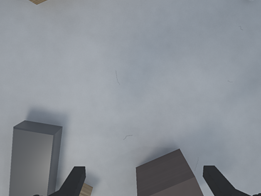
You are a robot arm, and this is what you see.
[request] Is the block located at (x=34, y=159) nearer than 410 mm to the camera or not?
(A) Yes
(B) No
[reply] A
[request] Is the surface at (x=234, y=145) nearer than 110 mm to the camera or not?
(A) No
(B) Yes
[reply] A
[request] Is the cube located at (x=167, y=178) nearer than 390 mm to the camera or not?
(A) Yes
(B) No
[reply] A
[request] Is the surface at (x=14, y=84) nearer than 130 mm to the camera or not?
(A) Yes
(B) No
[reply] B
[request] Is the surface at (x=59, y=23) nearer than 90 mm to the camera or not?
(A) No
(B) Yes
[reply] A
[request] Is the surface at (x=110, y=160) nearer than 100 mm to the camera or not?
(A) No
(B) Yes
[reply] A
